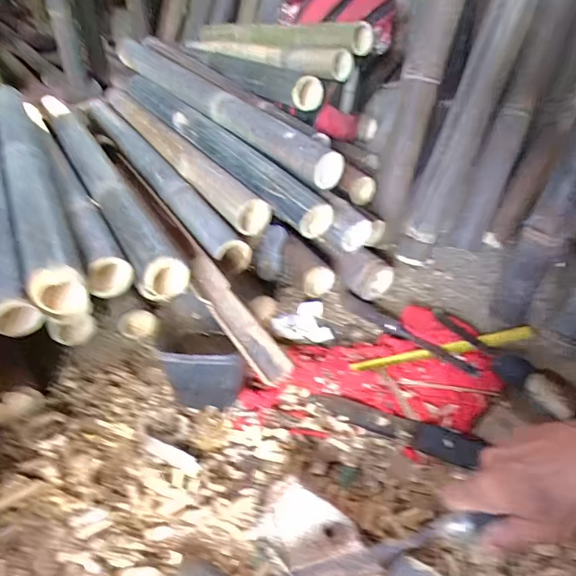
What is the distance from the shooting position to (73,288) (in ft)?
1.70

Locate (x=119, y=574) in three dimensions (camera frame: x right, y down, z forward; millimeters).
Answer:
(-171, 291, 459)

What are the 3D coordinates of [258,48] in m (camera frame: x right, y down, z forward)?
(-0.060, -0.495, 0.935)

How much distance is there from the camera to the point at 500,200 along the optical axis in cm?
84.2

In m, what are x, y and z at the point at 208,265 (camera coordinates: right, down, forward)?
(-0.107, -0.030, 0.608)

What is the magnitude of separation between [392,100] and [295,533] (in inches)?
38.63

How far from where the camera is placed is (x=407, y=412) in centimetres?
59.5

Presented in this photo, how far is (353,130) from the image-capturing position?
904mm

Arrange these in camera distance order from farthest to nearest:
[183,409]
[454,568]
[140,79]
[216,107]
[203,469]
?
[140,79]
[216,107]
[183,409]
[203,469]
[454,568]

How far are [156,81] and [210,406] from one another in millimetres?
680

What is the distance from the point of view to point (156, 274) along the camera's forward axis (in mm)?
553

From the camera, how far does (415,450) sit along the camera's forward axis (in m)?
0.56

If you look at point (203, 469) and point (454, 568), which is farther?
point (203, 469)

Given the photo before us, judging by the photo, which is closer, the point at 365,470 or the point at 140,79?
the point at 365,470

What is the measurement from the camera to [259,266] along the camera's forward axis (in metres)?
0.74

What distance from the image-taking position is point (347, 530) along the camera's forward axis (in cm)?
45.1

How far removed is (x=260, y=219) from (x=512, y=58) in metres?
0.53

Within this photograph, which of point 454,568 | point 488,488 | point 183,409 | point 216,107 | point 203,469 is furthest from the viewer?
point 216,107

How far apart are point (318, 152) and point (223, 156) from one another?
0.549 feet

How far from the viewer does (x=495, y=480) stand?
36.0cm

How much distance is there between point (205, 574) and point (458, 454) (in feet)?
1.05
